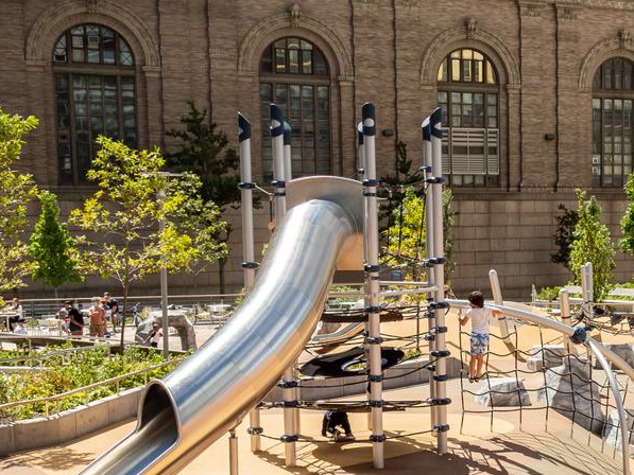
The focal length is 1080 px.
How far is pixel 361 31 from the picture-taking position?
160 feet

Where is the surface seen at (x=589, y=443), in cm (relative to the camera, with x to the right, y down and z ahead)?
(437, 334, 1692)

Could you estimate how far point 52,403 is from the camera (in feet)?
60.3

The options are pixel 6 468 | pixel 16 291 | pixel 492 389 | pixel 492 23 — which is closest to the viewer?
pixel 6 468

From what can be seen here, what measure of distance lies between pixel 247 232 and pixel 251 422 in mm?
2810

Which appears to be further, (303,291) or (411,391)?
(411,391)

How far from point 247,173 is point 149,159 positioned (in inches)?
616

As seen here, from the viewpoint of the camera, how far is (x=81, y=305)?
1515 inches

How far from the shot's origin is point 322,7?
48174mm

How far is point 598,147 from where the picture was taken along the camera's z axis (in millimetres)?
51933

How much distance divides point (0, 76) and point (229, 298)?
11951 mm

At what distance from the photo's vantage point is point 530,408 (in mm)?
18844

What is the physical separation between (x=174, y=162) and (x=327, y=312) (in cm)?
3100

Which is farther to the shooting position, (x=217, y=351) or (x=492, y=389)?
(x=492, y=389)

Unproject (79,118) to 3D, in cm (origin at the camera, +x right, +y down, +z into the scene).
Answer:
(-910, -463, 4659)

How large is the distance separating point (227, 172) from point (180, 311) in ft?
46.6

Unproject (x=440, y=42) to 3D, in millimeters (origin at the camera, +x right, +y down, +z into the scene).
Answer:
(5599, -8755, 49338)

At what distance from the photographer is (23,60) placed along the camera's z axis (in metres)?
45.3

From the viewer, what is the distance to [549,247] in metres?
50.7

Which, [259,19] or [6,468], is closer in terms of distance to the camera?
[6,468]

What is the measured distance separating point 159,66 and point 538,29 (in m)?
17.1

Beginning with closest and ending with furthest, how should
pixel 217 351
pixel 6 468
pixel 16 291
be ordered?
pixel 217 351 < pixel 6 468 < pixel 16 291

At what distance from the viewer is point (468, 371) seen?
73.2ft
